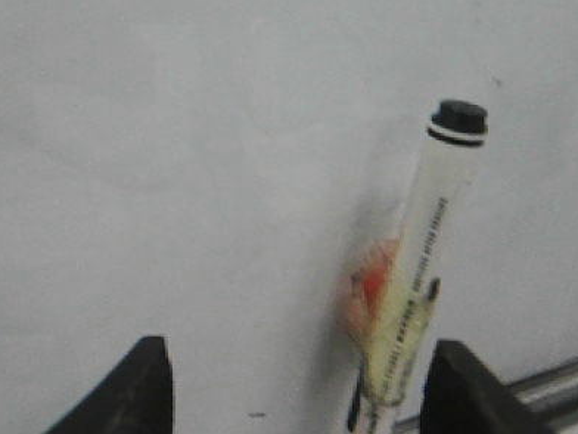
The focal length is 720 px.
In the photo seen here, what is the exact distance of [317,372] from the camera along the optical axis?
0.237m

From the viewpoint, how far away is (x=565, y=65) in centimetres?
22.4

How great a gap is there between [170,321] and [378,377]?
6.5cm

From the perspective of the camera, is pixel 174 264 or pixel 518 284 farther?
pixel 518 284

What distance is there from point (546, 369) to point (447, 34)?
0.539ft

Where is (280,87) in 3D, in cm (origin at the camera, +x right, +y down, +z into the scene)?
(-0.2, -3.3, 18.2)

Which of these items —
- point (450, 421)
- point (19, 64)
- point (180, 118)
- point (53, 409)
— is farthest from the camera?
point (53, 409)

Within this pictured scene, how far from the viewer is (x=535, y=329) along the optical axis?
0.284m

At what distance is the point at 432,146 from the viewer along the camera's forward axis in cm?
19.0

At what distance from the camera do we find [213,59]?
6.70 inches

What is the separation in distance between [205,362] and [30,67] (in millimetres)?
99

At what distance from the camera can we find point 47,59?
6.07 inches

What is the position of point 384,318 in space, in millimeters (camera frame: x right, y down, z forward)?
(28, 29, 212)

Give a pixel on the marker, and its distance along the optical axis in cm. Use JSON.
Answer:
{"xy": [419, 285], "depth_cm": 20.6}

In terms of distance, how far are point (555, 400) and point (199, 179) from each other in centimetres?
20.3

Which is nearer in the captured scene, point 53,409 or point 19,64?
point 19,64

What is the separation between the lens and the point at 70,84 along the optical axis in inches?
6.24

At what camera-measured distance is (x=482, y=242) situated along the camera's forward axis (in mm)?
245
